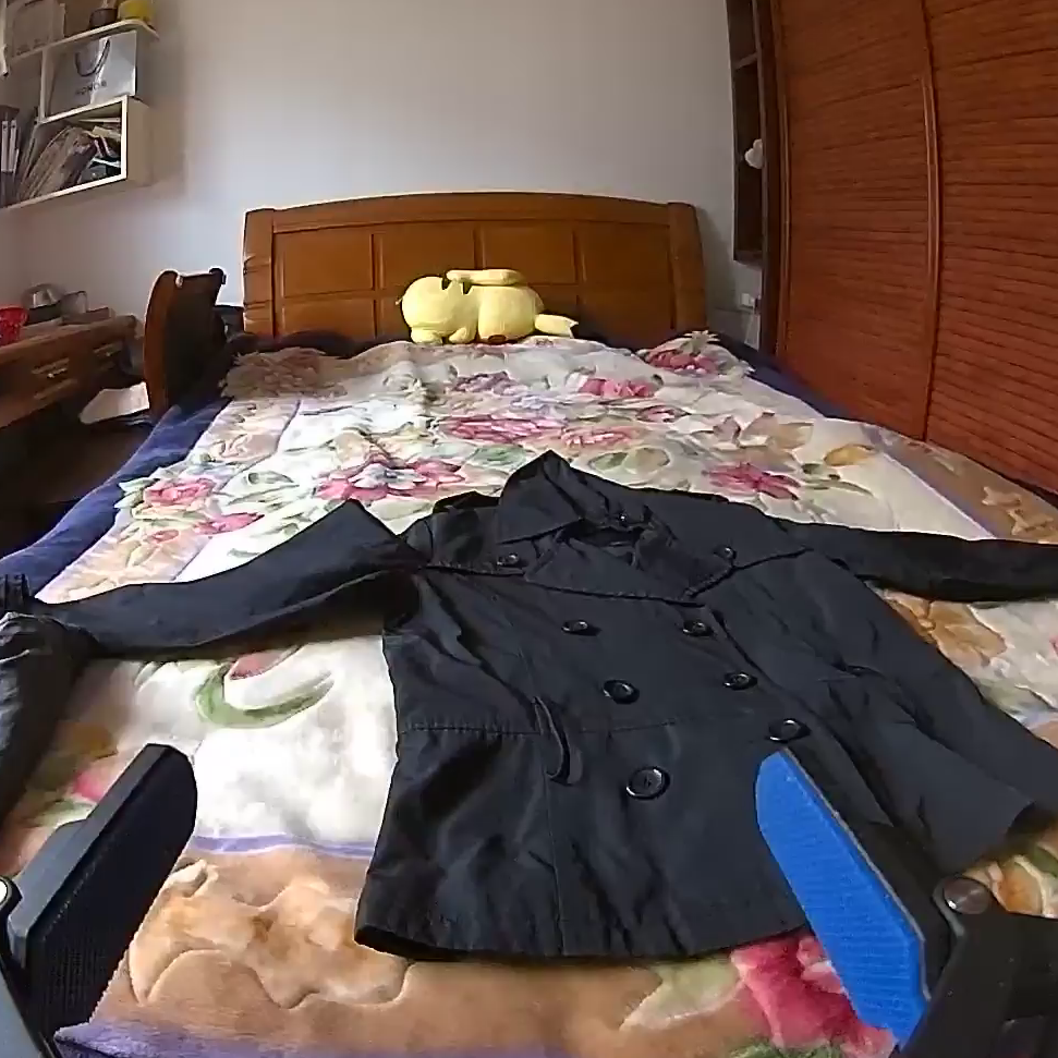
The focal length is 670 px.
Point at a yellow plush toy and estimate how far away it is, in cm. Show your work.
Position in the image: (458, 307)
Opposite edges: (402, 307), (543, 307)
Span in pixels = 543 - 402 = 141 px
True span ≈ 38.8 cm
Distance = focal length · true span / span in pixels = 670 · 38.8 / 141 = 184.4 cm
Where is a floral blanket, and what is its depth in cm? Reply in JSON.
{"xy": [246, 976], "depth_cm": 24.4}
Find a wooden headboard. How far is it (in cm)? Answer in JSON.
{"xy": [615, 263], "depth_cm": 192.0}
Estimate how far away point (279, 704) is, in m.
0.466
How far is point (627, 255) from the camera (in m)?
1.916
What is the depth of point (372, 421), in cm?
125.3
